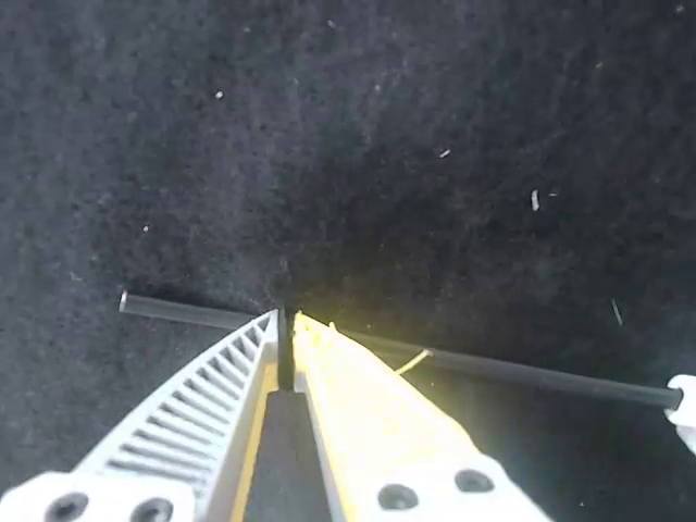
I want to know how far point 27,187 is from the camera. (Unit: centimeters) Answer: about 10.3 cm
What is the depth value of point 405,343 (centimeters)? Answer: about 11.2 cm
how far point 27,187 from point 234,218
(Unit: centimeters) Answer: about 4.3 cm
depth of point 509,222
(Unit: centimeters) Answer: about 10.3 cm
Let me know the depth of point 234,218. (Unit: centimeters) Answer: about 10.4 cm
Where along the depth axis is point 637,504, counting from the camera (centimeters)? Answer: about 12.3 cm
